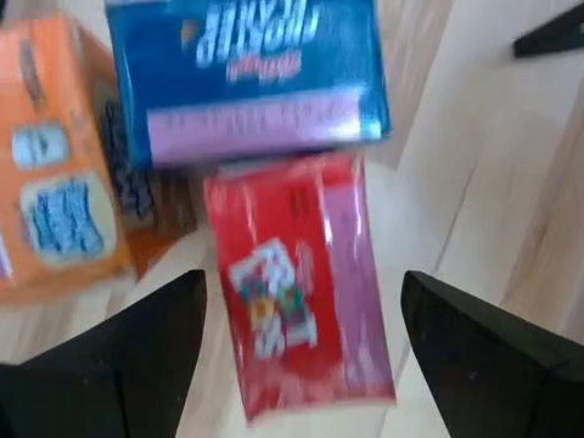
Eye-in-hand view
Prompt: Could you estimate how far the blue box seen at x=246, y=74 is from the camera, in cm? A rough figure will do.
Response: 10 cm

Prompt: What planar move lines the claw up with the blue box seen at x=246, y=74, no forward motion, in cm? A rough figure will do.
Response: Left by 2 cm, up by 6 cm

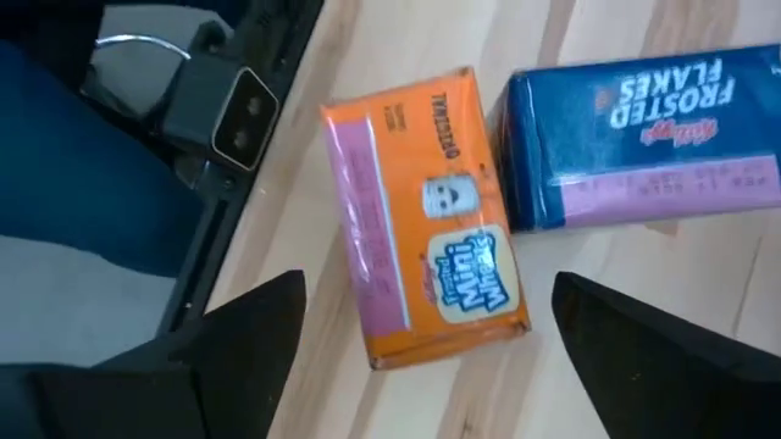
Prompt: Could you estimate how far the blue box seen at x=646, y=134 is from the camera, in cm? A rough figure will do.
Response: 10 cm

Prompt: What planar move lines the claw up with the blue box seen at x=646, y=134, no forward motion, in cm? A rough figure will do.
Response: Right by 5 cm, up by 4 cm

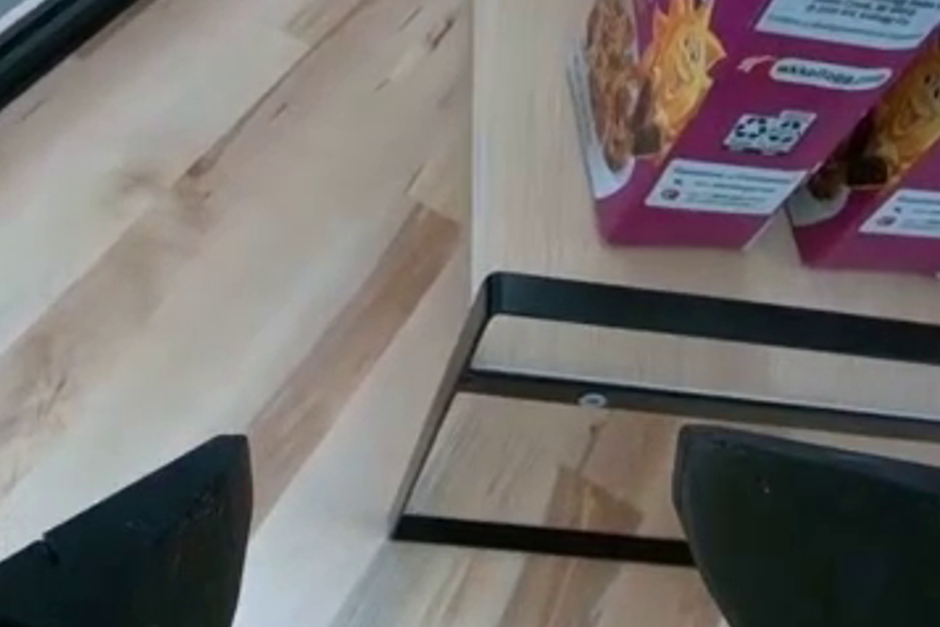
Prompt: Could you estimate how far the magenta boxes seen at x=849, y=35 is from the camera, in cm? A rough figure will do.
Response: 17 cm

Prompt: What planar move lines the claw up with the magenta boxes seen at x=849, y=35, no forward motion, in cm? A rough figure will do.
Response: Right by 9 cm, up by 5 cm

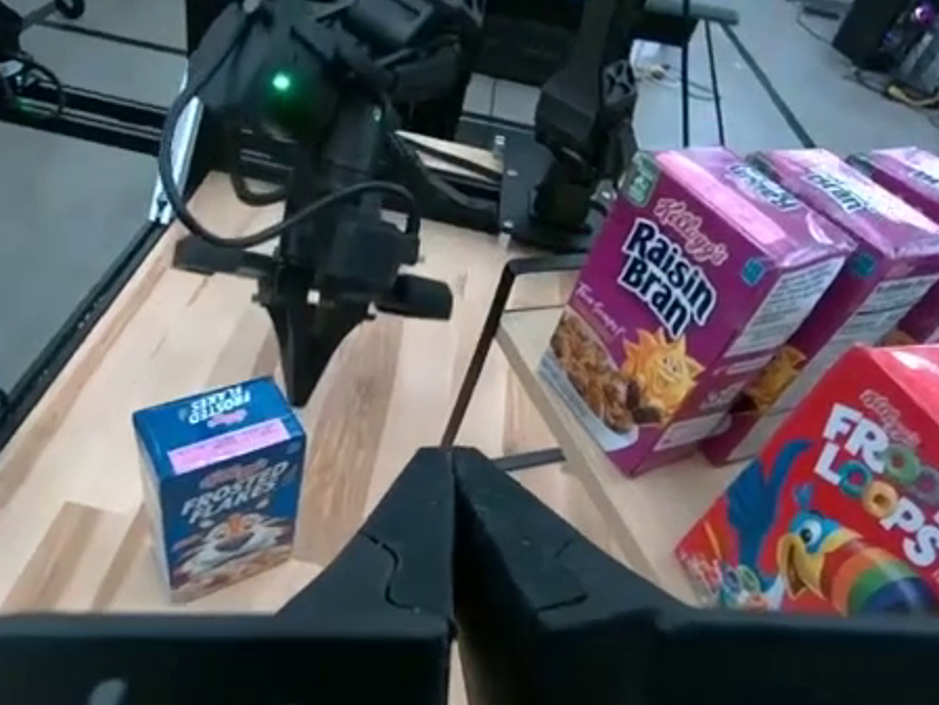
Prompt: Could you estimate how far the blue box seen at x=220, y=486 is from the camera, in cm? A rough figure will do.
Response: 32 cm

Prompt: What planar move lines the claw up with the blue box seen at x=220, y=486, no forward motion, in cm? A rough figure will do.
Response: Left by 8 cm, down by 11 cm

